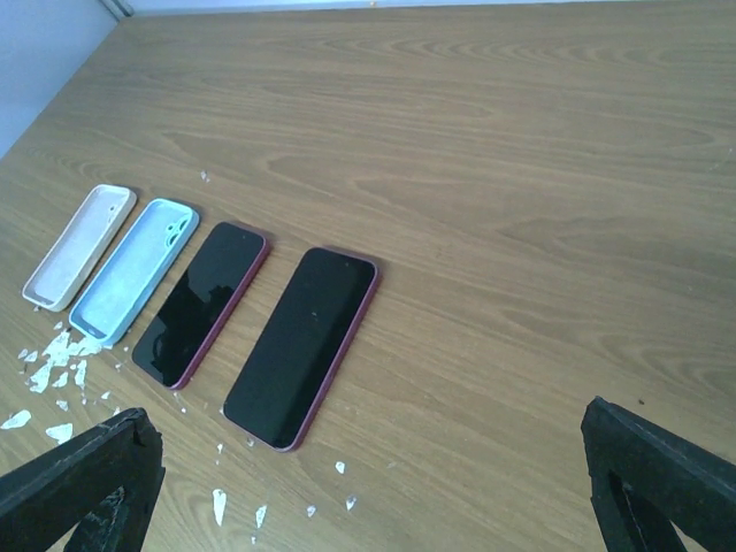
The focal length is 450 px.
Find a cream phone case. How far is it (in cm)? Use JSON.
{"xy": [54, 282], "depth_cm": 48.1}
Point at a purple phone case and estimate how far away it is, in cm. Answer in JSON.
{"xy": [251, 273], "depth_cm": 37.7}
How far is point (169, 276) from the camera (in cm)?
42.2
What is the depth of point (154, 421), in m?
0.353
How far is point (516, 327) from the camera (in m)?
0.282
